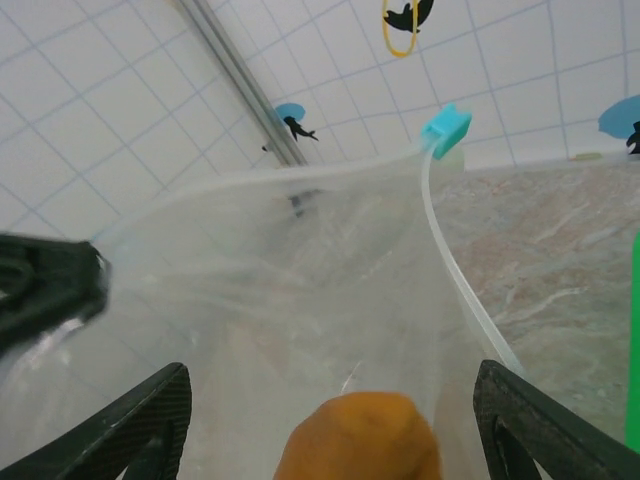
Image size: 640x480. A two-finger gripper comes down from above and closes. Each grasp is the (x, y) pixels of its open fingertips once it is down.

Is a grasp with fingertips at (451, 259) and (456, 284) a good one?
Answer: No

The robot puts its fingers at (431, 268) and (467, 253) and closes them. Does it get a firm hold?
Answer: Yes

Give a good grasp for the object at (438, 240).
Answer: [[437, 268], [462, 257]]

